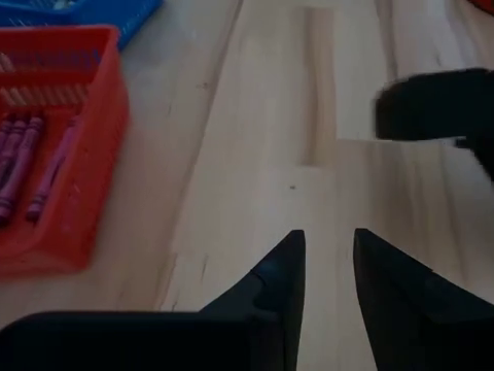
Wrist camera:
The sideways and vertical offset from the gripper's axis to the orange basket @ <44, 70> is 17.7cm left and 5.1cm up.
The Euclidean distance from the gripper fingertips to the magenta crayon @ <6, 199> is 19.5cm.
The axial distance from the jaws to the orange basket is 13.3cm.
